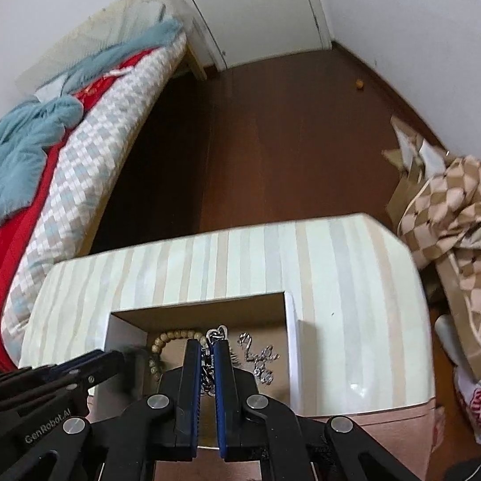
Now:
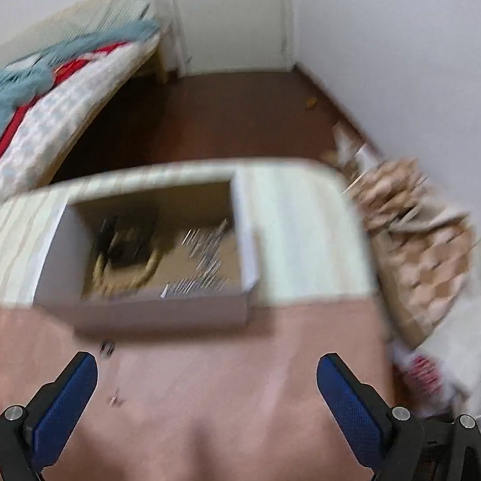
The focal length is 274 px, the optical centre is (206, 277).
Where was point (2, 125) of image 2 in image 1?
[37, 172]
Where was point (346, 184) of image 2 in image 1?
[414, 192]
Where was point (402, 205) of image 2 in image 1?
[472, 218]
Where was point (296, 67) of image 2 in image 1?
[335, 42]
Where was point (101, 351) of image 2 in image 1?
hidden
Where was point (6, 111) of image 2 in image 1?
[38, 156]
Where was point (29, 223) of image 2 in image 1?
[81, 299]
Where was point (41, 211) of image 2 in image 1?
[90, 284]
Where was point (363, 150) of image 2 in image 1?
[426, 145]
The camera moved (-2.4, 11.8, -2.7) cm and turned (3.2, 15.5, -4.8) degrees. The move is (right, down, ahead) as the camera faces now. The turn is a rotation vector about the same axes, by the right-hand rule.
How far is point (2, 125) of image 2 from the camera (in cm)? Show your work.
Match in image 1: (37, 172)
Lens distortion: too large to triangulate
Depth ≈ 49.9 cm
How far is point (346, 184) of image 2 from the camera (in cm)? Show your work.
Match in image 1: (414, 192)
Lens distortion: too large to triangulate
Depth ≈ 65.3 cm
